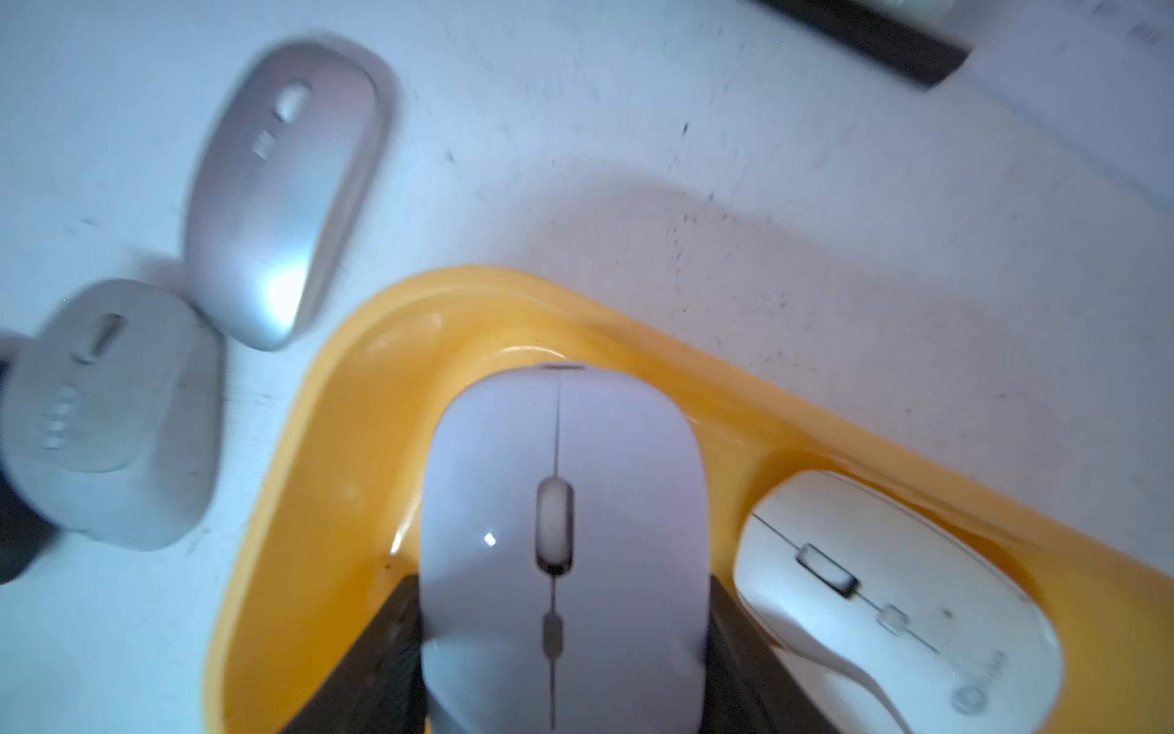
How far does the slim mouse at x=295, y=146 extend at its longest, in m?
My estimate is 0.114 meters.
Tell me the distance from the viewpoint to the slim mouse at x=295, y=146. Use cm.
I'd say 14.9 centimeters.
